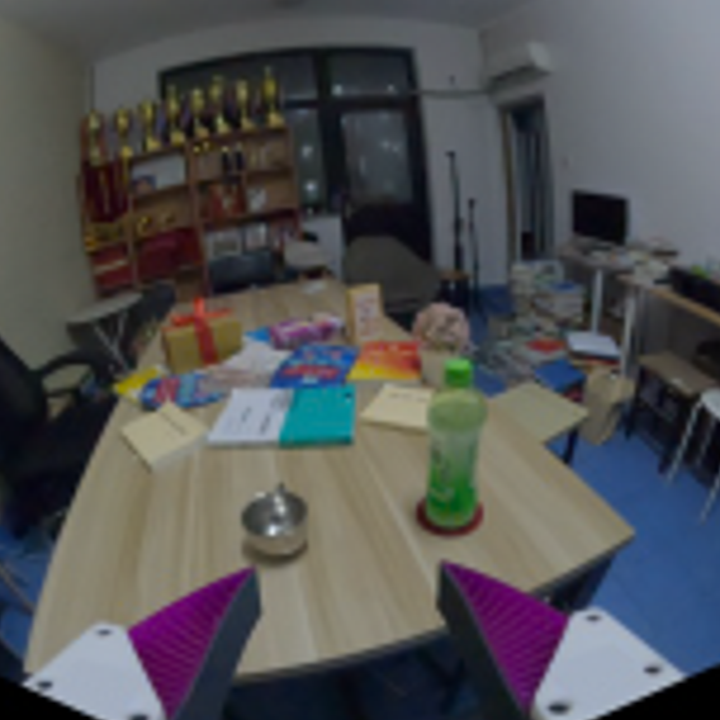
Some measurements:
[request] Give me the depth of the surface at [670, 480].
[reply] about 1.515 m
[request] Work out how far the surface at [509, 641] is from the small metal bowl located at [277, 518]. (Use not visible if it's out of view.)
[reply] about 0.450 m
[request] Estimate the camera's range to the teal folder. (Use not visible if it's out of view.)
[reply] about 0.758 m
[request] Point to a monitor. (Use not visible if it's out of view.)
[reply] [599, 225]
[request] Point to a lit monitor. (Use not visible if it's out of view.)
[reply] not visible
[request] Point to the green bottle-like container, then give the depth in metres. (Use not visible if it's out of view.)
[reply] [452, 438], 0.430 m
